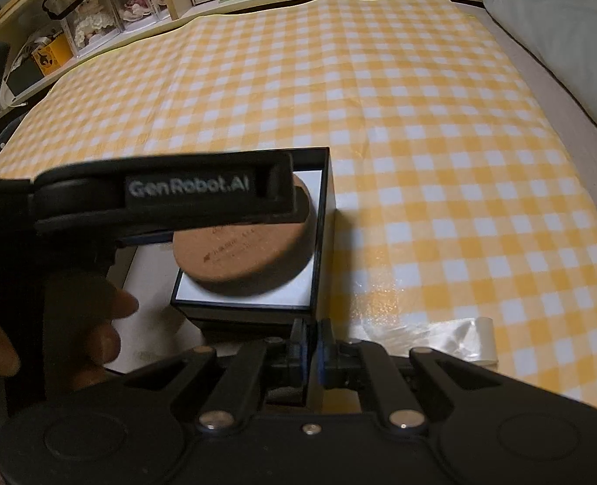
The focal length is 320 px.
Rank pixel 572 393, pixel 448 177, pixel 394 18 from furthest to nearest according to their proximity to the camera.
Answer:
pixel 394 18
pixel 448 177
pixel 572 393

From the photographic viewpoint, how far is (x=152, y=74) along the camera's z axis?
0.457 metres

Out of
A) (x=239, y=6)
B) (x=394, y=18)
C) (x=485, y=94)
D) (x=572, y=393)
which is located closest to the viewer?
(x=572, y=393)

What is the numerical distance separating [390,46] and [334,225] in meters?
0.321

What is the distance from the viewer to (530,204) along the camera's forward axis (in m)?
0.239

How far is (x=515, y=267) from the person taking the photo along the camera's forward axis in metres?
0.213

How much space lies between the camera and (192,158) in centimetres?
8.1

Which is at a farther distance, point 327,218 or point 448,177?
point 448,177

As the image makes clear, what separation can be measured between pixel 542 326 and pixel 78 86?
823mm

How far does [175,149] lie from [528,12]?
0.585m

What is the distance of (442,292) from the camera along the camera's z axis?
0.215 meters

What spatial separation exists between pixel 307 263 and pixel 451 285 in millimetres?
110

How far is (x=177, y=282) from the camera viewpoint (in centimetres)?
20.2

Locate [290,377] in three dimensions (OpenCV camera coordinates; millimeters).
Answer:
(-3, 40, 91)

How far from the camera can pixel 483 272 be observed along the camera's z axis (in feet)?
0.710

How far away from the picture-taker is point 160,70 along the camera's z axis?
1.499ft

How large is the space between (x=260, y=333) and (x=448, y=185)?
7.95 inches

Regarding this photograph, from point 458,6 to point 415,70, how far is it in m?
0.295

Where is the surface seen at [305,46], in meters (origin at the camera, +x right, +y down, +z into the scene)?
(0.007, -0.289, 0.417)

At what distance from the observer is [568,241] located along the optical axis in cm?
21.4

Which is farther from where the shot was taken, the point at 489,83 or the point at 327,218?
the point at 489,83

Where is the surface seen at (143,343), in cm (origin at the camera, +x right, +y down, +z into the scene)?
(-12.5, 8.0, 22.9)

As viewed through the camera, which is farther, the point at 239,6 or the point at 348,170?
the point at 239,6
